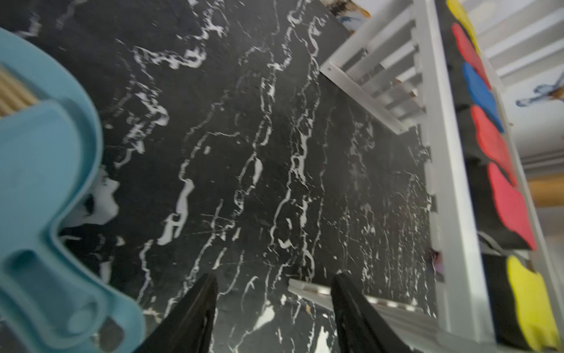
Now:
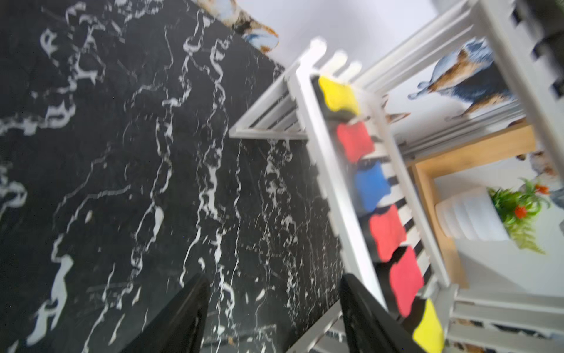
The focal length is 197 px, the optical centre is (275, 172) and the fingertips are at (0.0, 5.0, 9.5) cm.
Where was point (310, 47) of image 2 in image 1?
out of view
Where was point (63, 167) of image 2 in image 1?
[193, 102]
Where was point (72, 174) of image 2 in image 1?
[198, 110]
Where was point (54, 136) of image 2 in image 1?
[189, 74]
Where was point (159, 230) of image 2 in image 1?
[257, 180]
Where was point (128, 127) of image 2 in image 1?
[241, 80]
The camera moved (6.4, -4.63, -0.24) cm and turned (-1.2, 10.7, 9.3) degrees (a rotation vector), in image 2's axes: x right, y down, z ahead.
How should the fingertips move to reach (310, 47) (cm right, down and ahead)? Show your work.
Same point in image 1: out of view, so can't triangulate
Depth by eye ≈ 18.6 cm
Right of the camera ≈ 3.2 cm
Down from the camera ≈ -11.0 cm
From the fingertips = (right, down, depth) - fingertips = (3.2, -11.0, 18.6) - (0.0, 5.0, 9.5) = (3.2, -16.0, 9.1) cm
Between the fingers? no
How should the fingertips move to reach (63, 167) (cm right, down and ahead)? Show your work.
Same point in image 1: (193, 102)
Lens distortion: small
Corrected for the turn = (193, 102) rotated by (1.2, -10.7, -9.3) degrees = (132, 108)
Disparity in x = 132 - 63 = 69 px
Pixels from centre = 132 - 275 = -143 px
Depth = (focal length * move right - pixels from centre * move ahead) / disparity = (197 * 6.4 - (-143) * (-0.24)) / 69 = (1260.8 - 34.32) / 69 = 1226.48 / 69 = 17.8 cm
Right of the camera = (x - centre x) * depth / focal length = (63 - 275) * 17.8 / 197 = -19.2 cm
Down from the camera = (y - centre y) * depth / focal length = (167 - 172) * 17.8 / 197 = -0.5 cm
From the fingertips = (right, down, depth) - fingertips = (-19.2, -0.5, 17.8) - (0.0, 5.0, 9.5) = (-19.2, -5.5, 8.3) cm
Between the fingers? no
